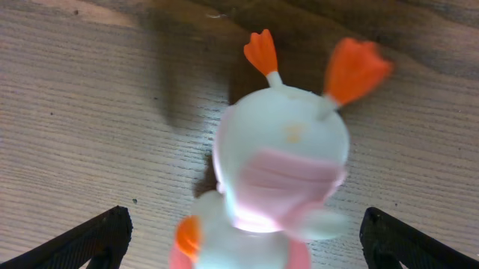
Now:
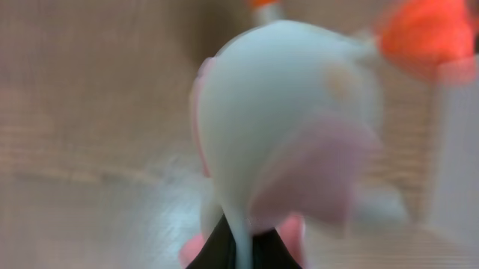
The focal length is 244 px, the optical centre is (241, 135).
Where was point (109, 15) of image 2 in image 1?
out of view
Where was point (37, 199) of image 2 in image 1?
[34, 56]
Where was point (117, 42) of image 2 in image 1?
out of view
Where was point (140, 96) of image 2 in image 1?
out of view
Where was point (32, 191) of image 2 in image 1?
[22, 38]
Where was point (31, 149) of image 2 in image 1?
out of view
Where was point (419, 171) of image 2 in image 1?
out of view
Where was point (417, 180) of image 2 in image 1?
out of view
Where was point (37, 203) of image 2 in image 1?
[34, 63]
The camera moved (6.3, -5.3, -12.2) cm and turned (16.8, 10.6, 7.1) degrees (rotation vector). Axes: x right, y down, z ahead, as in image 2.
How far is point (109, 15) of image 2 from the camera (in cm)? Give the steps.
Match in image 1: out of view, so can't triangulate
Depth by eye ≈ 22.9 cm
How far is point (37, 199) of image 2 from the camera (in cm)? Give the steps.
Match in image 1: (34, 56)
Lens distortion: small
Without the rotation = (34, 56) rotated by (-16.8, -10.6, -7.1) degrees = (-53, 155)
Parallax in x = -53 − 37 = -90 px
Pixels from centre = -53 − 241 = -294 px
Depth = (focal length × move right − pixels from centre × move ahead) / parallax = (244 × 6.3 − (-294) × (-12.2)) / (-90) = (1537.2 − 3586.8) / (-90) = -2049.6 / (-90) = 22.8 cm
